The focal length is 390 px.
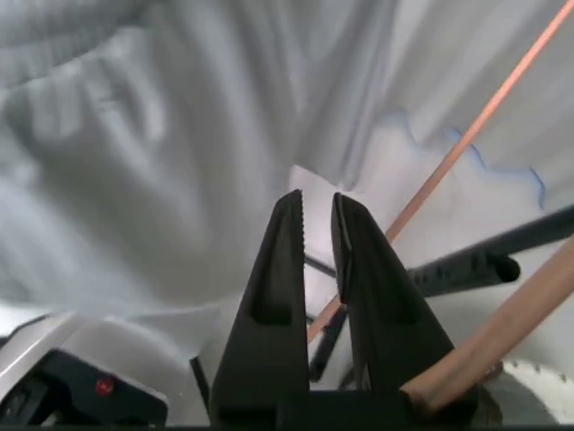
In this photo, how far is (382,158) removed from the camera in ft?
3.812

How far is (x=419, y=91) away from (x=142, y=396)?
0.968m

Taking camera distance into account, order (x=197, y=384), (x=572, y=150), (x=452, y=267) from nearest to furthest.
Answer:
(x=452, y=267)
(x=197, y=384)
(x=572, y=150)

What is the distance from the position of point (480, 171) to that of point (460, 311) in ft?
1.386

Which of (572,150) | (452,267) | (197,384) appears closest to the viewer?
(452,267)

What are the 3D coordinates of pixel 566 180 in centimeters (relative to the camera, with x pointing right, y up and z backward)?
(77.3, 9.8, -105.9)

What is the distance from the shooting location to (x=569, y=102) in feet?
2.780

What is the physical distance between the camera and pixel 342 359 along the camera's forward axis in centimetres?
100.0

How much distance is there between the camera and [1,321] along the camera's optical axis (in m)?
0.988

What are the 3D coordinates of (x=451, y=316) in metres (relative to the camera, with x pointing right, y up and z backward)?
(0.448, -0.275, -1.050)

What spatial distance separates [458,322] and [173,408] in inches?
29.70

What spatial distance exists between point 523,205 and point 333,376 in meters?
0.753

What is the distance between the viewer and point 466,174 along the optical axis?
45.40 inches

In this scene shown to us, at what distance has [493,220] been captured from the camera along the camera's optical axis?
44.40 inches

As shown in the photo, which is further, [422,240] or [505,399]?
[422,240]

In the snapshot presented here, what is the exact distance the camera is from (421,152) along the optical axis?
1169 millimetres

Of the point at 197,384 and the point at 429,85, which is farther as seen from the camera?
the point at 429,85

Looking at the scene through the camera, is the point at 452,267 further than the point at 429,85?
No

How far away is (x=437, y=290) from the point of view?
454mm

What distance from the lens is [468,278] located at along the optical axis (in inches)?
15.10

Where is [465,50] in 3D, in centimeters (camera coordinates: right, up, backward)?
(39.3, 36.3, -84.3)

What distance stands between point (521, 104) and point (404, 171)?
13.52 inches

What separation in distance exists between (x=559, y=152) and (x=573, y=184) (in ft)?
0.344
